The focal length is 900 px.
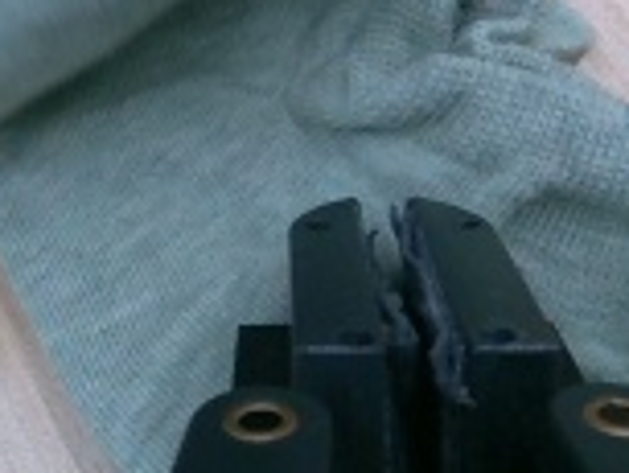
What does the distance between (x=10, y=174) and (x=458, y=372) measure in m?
0.067

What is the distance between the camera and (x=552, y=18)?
0.127m

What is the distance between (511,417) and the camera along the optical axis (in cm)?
6.4

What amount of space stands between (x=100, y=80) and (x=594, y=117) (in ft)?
0.190

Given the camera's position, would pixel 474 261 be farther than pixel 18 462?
No

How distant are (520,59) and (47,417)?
73 mm

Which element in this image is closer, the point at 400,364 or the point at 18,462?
the point at 400,364

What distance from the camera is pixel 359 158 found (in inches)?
4.07

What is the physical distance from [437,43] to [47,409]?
0.067 meters

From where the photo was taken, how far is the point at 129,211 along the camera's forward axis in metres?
0.105

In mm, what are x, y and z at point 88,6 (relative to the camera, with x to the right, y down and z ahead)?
(-24, -24, 94)

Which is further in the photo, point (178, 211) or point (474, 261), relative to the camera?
point (178, 211)

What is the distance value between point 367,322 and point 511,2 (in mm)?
54

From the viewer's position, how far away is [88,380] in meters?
0.103

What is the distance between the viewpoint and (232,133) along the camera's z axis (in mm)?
106

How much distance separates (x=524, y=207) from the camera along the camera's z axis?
0.100m

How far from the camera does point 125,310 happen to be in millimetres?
103

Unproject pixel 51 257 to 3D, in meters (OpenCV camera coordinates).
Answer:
(-0.031, 0.002, 0.106)

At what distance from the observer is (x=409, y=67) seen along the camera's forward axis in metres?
0.102

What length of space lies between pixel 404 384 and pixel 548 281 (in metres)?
0.031

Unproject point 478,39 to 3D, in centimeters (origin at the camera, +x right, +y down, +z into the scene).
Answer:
(1.9, -2.3, 10.2)
